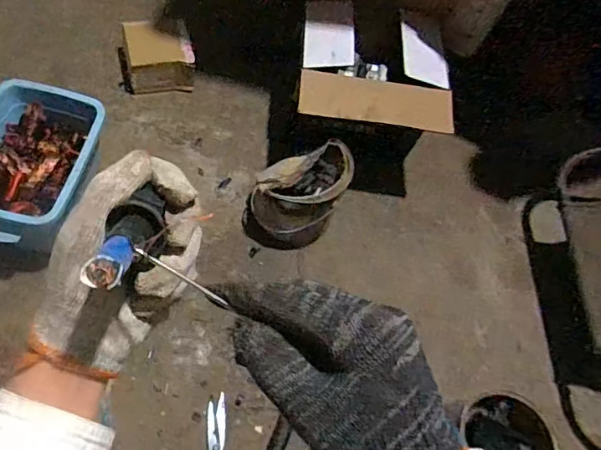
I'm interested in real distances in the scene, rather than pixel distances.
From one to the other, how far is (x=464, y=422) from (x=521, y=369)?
0.21 m

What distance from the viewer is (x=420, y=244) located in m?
1.00

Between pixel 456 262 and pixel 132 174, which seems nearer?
pixel 132 174

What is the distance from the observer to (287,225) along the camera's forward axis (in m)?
0.88

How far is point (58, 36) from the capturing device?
3.643 feet

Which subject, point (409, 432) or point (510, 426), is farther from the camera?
point (510, 426)

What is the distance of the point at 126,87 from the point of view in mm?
1042

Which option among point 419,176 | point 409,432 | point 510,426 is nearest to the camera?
point 409,432

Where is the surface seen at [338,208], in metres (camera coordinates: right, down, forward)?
(0.070, -0.030, 1.007)

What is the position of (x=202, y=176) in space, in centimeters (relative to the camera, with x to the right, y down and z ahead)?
(-19.7, -9.5, 99.7)

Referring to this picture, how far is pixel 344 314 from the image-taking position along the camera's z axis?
0.24 meters

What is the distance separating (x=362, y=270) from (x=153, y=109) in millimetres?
537

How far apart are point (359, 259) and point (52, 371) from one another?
745 mm

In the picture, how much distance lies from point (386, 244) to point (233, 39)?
1.785 feet

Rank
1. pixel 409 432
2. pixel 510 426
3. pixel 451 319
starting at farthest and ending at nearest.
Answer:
pixel 451 319 > pixel 510 426 > pixel 409 432

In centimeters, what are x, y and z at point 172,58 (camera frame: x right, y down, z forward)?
(-25.8, -33.4, 100.9)

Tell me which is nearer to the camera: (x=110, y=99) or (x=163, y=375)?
(x=163, y=375)

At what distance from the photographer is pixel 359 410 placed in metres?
0.23

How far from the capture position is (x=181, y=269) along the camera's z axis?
28.9 cm

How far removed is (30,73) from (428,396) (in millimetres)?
1100

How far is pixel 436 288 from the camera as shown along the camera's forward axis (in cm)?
96.8

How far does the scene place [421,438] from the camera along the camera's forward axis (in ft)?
0.75

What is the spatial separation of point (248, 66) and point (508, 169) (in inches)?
22.38
